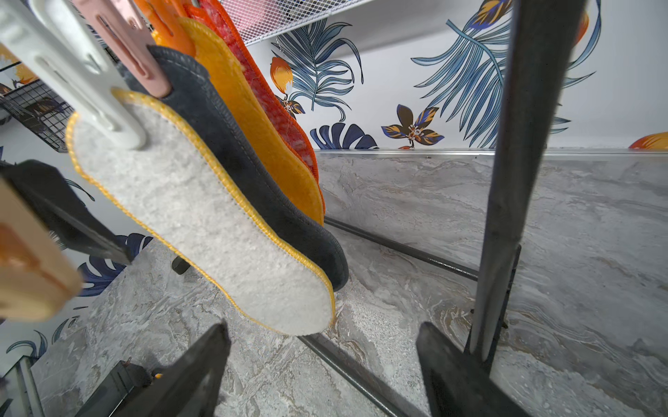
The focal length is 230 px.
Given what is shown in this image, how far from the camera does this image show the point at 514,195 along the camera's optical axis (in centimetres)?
10.4

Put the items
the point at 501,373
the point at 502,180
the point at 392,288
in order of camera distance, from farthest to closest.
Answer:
the point at 392,288 > the point at 501,373 > the point at 502,180

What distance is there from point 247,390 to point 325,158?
19.70 inches

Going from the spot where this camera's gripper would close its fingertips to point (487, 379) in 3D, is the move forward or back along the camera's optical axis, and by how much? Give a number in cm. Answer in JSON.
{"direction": "back", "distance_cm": 3.0}

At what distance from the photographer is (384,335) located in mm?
321

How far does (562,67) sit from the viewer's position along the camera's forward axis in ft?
0.235

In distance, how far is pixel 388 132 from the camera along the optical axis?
0.577m

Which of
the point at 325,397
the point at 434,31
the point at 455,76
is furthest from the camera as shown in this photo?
the point at 455,76

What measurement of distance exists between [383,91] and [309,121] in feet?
0.776

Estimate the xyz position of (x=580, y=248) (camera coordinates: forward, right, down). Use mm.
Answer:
(307, 340, 55)

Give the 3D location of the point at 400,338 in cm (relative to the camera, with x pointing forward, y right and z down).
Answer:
(31.2, 10.2, 16.8)

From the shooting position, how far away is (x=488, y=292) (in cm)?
15.8

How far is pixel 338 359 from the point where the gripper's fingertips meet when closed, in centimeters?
26.8

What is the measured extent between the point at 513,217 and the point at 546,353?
0.846 feet

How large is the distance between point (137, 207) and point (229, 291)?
0.067m

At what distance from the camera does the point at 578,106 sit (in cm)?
38.2

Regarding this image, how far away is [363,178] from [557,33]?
481 millimetres

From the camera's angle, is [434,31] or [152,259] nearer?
[434,31]

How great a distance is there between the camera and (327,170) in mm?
615

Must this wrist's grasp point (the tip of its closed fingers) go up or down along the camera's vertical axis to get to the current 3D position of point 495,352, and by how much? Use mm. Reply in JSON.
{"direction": "down", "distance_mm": 110}

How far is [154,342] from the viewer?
1.463 feet

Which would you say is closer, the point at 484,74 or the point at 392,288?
the point at 392,288

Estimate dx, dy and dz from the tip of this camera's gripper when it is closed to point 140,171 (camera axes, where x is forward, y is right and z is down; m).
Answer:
(0.006, -0.080, -0.064)

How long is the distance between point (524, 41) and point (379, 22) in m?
0.448

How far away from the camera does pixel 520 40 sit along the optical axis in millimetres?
71

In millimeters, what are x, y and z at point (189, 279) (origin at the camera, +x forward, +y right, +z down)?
(524, -302, 159)
